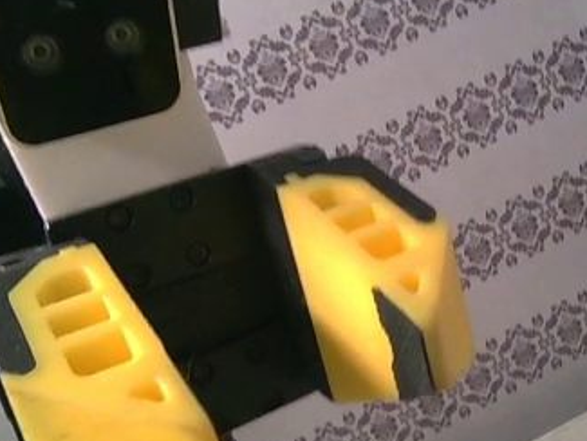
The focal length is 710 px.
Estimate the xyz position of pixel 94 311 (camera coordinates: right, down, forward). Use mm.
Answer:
(-38, 18, 138)

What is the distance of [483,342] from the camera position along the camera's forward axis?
2.577 feet

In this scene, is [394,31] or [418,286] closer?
[418,286]

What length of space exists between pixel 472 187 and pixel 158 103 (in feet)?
2.087

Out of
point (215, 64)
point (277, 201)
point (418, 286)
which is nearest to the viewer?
point (418, 286)

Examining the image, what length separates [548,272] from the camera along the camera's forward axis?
785mm

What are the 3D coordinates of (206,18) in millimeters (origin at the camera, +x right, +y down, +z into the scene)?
(-21, -49, 177)

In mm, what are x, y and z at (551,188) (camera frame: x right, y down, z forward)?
(289, -35, 779)

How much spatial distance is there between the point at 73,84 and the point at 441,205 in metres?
0.640

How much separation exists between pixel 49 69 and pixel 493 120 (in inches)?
26.29

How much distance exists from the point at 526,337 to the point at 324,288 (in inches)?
27.08

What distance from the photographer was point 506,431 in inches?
31.13

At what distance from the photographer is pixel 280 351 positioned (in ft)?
0.632

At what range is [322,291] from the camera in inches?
6.41

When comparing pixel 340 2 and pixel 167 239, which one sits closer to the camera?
pixel 167 239

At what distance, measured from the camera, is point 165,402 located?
0.373 feet

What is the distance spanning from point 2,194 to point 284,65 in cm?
52.8

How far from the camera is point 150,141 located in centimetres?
18.1

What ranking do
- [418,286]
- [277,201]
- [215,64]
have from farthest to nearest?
[215,64] → [277,201] → [418,286]

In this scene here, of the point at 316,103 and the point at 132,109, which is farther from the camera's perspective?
the point at 316,103

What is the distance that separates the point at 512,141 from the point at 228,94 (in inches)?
12.25

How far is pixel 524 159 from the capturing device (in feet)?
2.539

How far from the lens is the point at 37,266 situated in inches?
5.96
